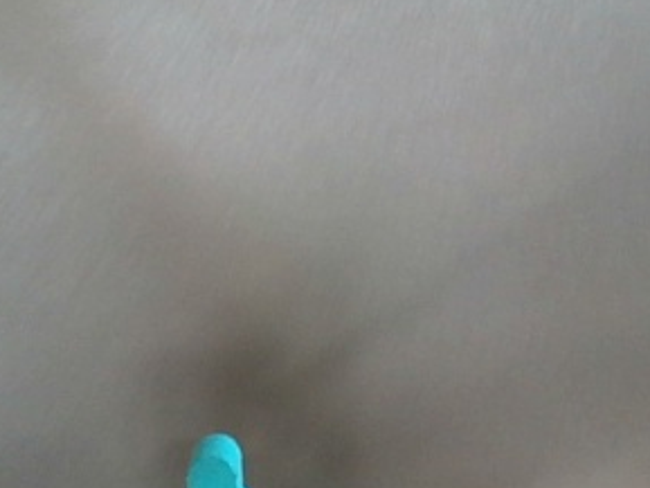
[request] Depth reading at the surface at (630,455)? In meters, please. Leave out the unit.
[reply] 0.175
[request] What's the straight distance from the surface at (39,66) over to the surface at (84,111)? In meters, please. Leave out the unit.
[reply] 0.011
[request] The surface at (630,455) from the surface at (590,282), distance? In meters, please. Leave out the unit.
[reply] 0.037
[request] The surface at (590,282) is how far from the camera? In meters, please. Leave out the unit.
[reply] 0.169
